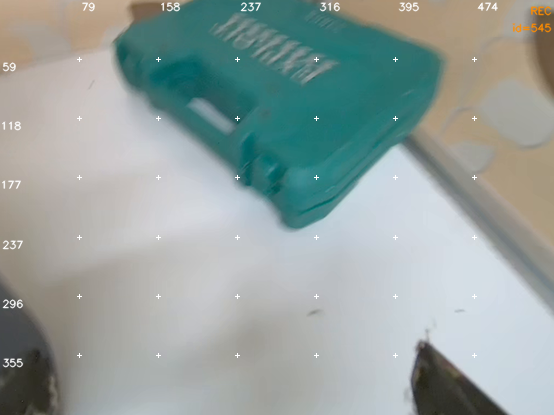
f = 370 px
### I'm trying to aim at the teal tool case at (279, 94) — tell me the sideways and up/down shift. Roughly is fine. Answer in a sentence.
I'd say 3 centimeters to the right and 2 centimeters up.

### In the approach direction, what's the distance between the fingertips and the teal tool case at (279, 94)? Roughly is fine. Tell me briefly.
Approx. 18 centimeters.

